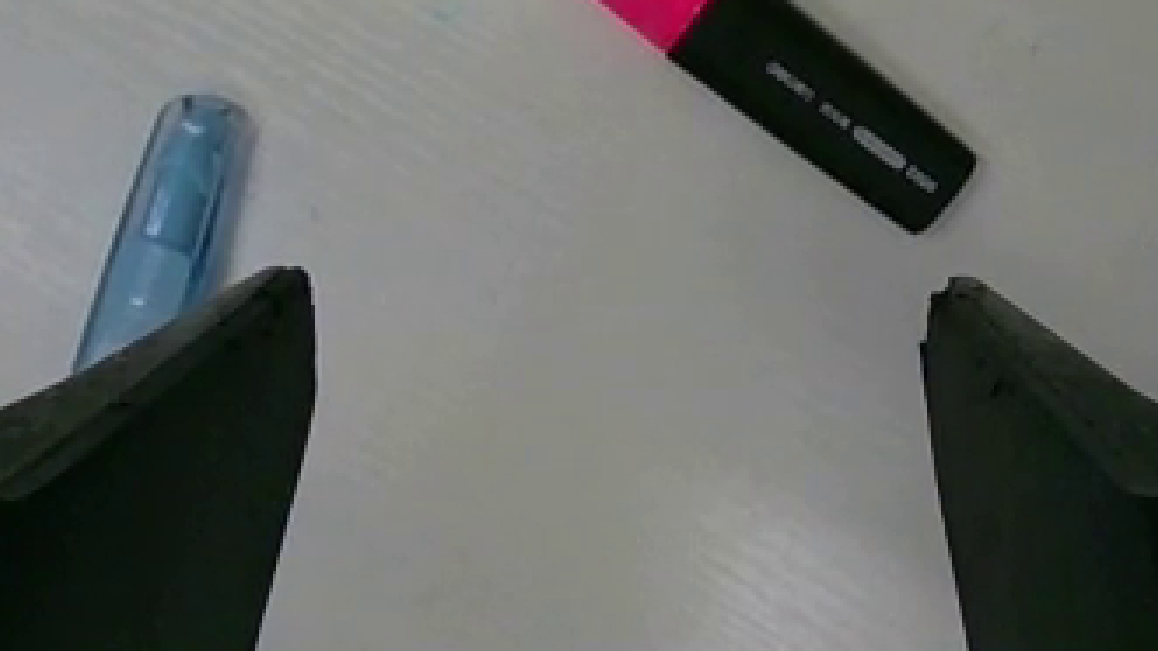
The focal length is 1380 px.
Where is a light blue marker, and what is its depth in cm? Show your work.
Pixel: (155, 222)
Endpoints: (121, 223), (227, 259)
Size in pixels = √((227 - 121)² + (259 - 223)²) = 112 px
Actual size ≈ 2.7 cm
Distance = focal length × actual size / size in pixels = 1380 × 2.7 / 112 = 33.3 cm
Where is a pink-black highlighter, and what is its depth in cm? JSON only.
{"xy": [767, 64], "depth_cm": 31.4}
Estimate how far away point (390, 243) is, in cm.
34.3
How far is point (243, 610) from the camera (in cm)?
12.6
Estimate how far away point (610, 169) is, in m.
0.335
